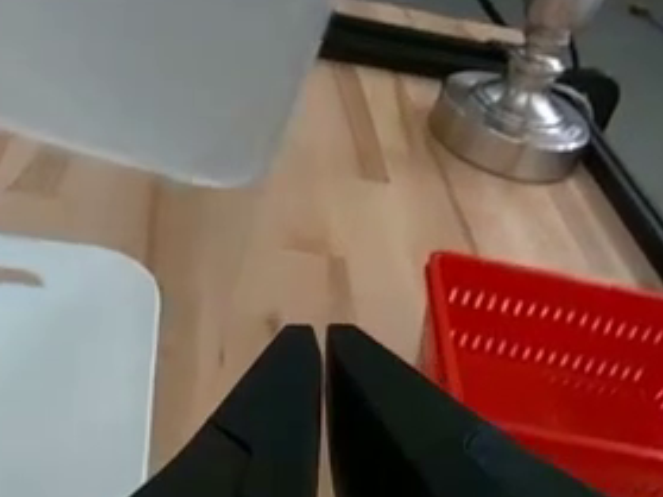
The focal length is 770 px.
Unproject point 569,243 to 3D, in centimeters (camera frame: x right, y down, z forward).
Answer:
(16.5, -0.4, 56.4)

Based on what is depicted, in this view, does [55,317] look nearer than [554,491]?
No

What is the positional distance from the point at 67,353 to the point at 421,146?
0.402 m

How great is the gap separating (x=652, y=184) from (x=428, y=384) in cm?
292.0

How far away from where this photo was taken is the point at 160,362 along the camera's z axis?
1.224 feet

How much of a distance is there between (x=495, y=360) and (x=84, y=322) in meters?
0.232

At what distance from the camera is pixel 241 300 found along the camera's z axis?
1.402 feet

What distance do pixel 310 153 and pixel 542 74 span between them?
201mm

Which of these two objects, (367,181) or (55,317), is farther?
(367,181)

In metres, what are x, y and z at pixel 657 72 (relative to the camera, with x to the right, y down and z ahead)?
(1.521, -0.829, 3.785)

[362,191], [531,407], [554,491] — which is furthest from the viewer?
[362,191]

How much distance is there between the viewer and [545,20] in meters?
0.602

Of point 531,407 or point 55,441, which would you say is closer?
point 55,441

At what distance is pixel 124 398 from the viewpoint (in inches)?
11.63

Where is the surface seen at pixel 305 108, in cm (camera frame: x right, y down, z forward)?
(-2.3, -11.5, 64.0)

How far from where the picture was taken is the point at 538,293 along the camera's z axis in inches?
16.09

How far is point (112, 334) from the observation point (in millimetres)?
282

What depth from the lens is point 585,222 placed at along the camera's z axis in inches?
23.47

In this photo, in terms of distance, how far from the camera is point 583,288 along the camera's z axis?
1.337 ft

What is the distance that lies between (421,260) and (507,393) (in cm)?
11.6

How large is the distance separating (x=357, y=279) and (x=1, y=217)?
0.689 feet

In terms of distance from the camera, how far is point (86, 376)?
300mm

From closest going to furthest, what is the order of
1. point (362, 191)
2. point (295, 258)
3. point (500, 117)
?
point (295, 258) → point (362, 191) → point (500, 117)
